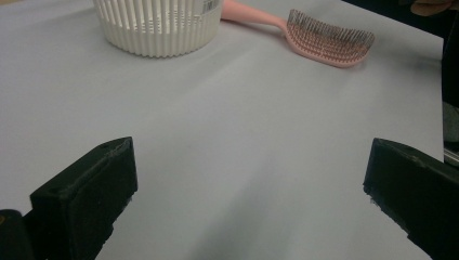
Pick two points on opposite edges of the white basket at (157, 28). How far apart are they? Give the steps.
True size ≈ 12.7 cm
Edge pixels: (103, 28), (217, 28)
Apparent size = 217 - 103 = 114 px
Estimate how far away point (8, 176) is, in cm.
15.6
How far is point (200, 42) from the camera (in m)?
0.28
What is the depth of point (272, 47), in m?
0.32
